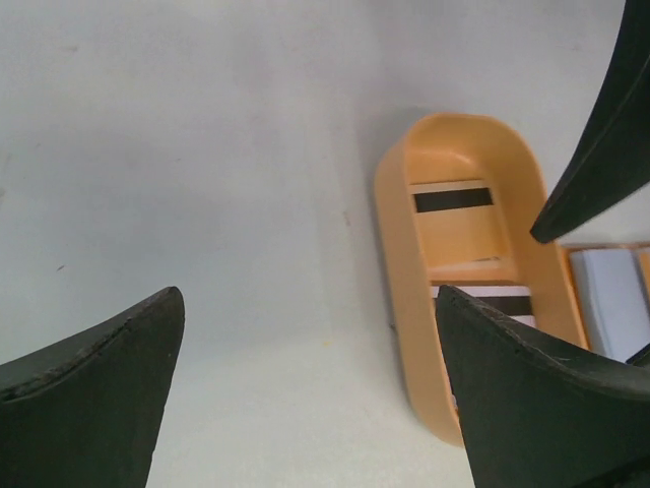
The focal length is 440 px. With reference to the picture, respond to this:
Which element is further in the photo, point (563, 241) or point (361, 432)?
point (563, 241)

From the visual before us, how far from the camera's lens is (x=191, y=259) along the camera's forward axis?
0.222m

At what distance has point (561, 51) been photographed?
38.8 centimetres

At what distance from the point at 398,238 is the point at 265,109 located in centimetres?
11.1

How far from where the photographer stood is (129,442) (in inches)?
4.07

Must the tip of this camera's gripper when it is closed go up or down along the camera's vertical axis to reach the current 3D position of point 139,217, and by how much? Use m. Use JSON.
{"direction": "up", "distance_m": 0.032}

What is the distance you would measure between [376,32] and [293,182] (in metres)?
0.139

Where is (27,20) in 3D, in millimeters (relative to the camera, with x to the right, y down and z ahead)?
(-155, -116, 221)

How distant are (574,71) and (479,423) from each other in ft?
1.260

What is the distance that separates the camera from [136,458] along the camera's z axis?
0.351 feet

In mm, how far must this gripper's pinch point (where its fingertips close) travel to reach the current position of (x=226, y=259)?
93

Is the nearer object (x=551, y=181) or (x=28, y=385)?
(x=28, y=385)

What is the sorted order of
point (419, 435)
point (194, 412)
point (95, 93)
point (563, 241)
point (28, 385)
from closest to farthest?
point (28, 385)
point (194, 412)
point (95, 93)
point (419, 435)
point (563, 241)

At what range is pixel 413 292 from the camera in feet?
0.758

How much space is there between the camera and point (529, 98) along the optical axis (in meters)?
0.356

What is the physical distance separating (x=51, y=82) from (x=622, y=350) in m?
0.390

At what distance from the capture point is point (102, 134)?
0.221 metres

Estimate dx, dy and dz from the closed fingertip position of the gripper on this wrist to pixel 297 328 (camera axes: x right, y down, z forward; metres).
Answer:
(-0.010, 0.027, 0.085)

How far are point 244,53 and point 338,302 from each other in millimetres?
161

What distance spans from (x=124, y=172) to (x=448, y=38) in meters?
0.260

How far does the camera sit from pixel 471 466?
0.118m

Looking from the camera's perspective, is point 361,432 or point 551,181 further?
point 551,181

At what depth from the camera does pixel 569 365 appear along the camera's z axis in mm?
81

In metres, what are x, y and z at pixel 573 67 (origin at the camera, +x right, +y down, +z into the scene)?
(0.219, -0.156, 0.389)

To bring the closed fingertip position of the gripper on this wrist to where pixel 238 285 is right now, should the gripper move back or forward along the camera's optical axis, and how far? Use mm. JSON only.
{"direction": "forward", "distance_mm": 79}

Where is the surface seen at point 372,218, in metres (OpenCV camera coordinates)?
(0.029, -0.016, 0.270)

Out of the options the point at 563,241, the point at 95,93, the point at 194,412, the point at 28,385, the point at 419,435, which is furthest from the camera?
the point at 563,241
